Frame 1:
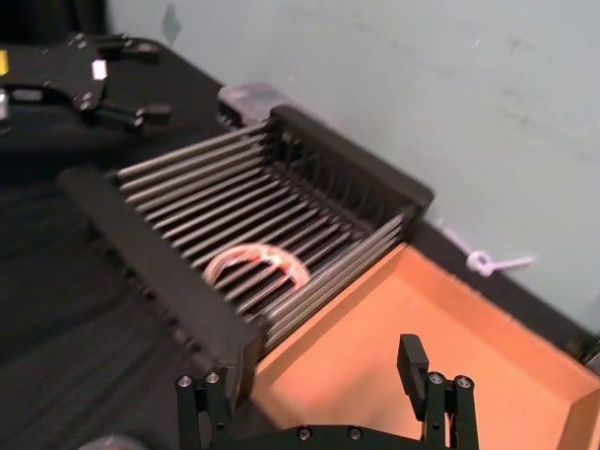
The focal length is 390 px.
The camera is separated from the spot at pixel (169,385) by 11.2in.
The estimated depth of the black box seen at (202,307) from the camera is 9.3in.
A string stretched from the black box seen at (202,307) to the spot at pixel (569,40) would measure 14.0in.
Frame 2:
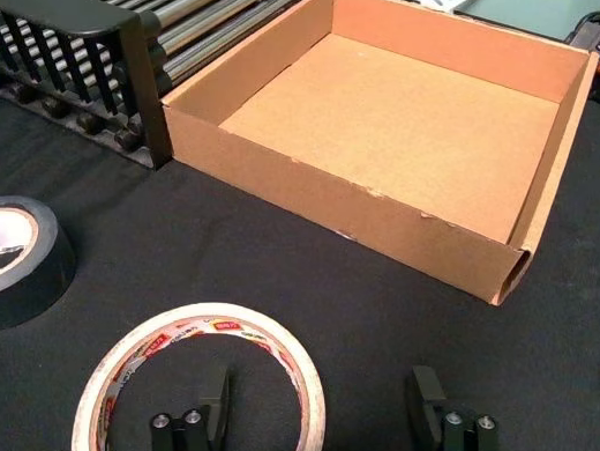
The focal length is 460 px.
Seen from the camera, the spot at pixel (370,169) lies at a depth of 10.7in.
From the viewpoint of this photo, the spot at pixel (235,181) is 10.0in away.
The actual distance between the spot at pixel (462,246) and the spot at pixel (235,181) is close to 5.0in.
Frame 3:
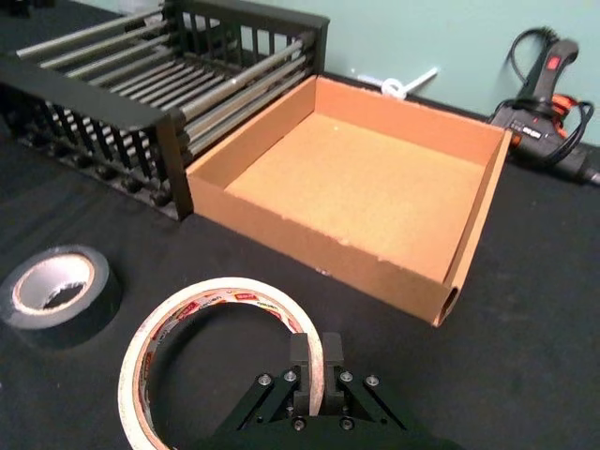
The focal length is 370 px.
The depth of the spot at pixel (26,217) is 11.2in.
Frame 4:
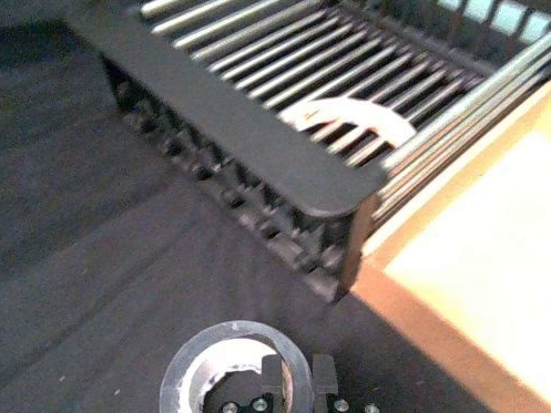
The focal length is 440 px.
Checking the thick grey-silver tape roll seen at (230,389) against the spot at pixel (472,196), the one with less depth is the thick grey-silver tape roll seen at (230,389).
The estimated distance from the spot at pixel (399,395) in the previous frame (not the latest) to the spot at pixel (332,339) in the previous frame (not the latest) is 2.4in.
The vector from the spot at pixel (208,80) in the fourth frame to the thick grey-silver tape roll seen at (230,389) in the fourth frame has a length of 5.8in.
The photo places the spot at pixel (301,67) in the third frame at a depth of 14.6in.
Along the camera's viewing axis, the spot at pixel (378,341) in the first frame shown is 13.4in out.
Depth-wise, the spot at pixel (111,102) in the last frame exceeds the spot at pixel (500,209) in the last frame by 3.1in.
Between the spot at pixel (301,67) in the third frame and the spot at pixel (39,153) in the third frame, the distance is 10.4in.
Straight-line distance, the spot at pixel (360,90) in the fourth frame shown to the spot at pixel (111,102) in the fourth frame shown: 7.6in.
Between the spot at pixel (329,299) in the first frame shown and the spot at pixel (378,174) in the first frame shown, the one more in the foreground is the spot at pixel (329,299) in the first frame shown.
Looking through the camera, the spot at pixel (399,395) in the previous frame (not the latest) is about 7.8in away.
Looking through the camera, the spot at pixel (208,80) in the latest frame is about 8.4in away.
